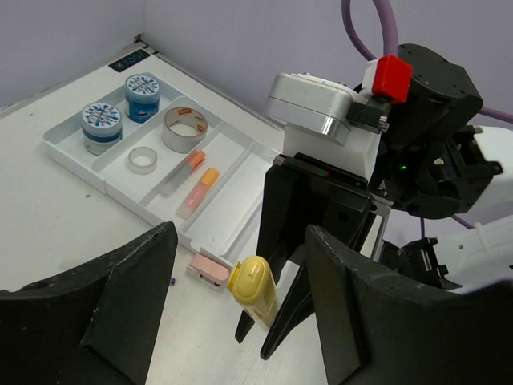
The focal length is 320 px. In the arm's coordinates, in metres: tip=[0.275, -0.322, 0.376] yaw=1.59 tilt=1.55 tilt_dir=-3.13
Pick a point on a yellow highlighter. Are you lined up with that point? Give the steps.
Yellow highlighter: at (255, 289)
Spot straight below the gripper: (169, 365)
Gap right in the picture ~ 0.015 m
Gap up in the picture ~ -0.019 m (as if seen from straight overhead; perspective puts the point's pixel above the landing spot)
Picture right, in the arm's axes = (cos(yaw), sin(yaw)) = (cos(1.59), sin(1.59)) = (-0.019, 1.000)
Picture up, in the arm's axes = (-sin(yaw), cos(yaw)) = (-1.000, -0.019)
Move = gap right * picture right + gap up * picture up = 0.015 * (-0.019, 1.000) + (-0.019) * (-1.000, -0.019) = (0.019, 0.015) m
Target = tip + move = (0.275, -0.322) + (0.019, 0.015) = (0.294, -0.307) m
Distance to move = sqrt(0.019**2 + 0.015**2) = 0.024 m
Lined up (within 0.02 m)? 0.024 >= 0.02, so no
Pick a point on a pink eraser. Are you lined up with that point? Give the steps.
Pink eraser: at (210, 269)
Spot straight below the gripper: (169, 365)
Gap right in the picture ~ 0.036 m
Gap up in the picture ~ 0.125 m
Picture right, in the arm's axes = (cos(yaw), sin(yaw)) = (cos(1.59), sin(1.59)) = (-0.019, 1.000)
Picture up, in the arm's axes = (-sin(yaw), cos(yaw)) = (-1.000, -0.019)
Move = gap right * picture right + gap up * picture up = 0.036 * (-0.019, 1.000) + 0.125 * (-1.000, -0.019) = (-0.126, 0.034) m
Target = tip + move = (0.275, -0.322) + (-0.126, 0.034) = (0.149, -0.288) m
Distance to move = sqrt((-0.126)**2 + 0.034**2) = 0.131 m
Lined up (within 0.02 m)? 0.131 >= 0.02, so no
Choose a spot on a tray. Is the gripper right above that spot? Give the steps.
Tray: at (240, 228)
Spot straight below the gripper: (169, 365)
Gap right in the picture ~ 0.087 m
Gap up in the picture ~ 0.220 m
Picture right, in the arm's axes = (cos(yaw), sin(yaw)) = (cos(1.59), sin(1.59)) = (-0.019, 1.000)
Picture up, in the arm's axes = (-sin(yaw), cos(yaw)) = (-1.000, -0.019)
Move = gap right * picture right + gap up * picture up = 0.087 * (-0.019, 1.000) + 0.220 * (-1.000, -0.019) = (-0.222, 0.083) m
Target = tip + move = (0.275, -0.322) + (-0.222, 0.083) = (0.053, -0.239) m
Distance to move = sqrt((-0.222)**2 + 0.083**2) = 0.237 m
Lined up (within 0.02 m)? 0.237 >= 0.02, so no
